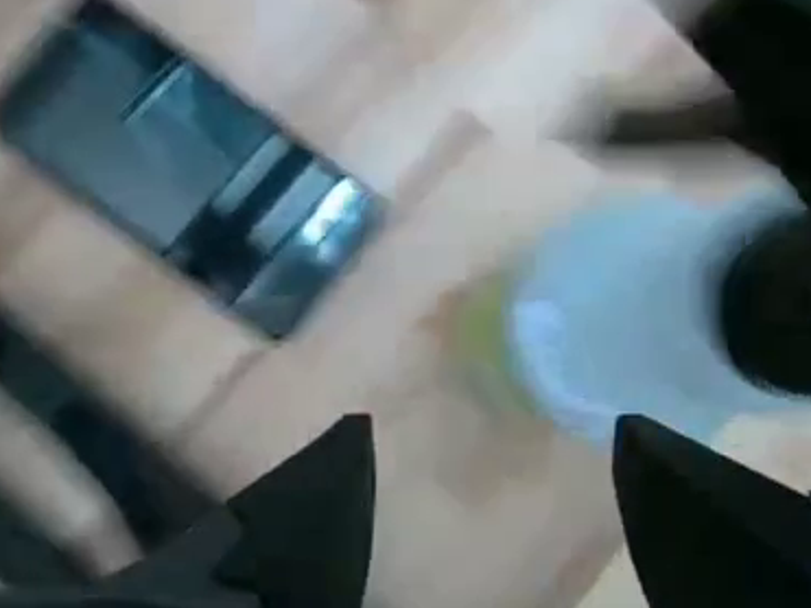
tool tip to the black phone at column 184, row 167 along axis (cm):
21
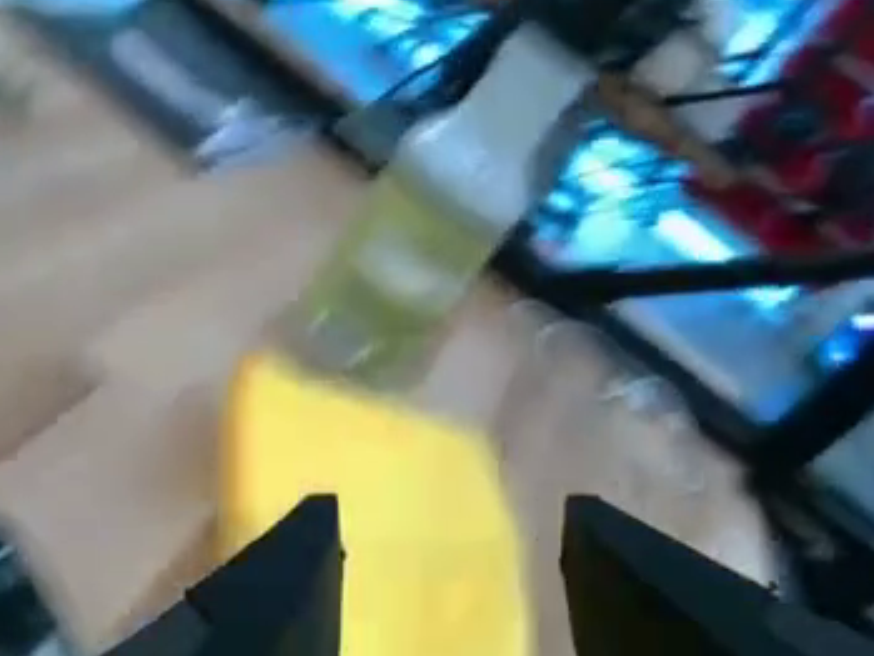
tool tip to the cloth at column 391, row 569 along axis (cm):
20
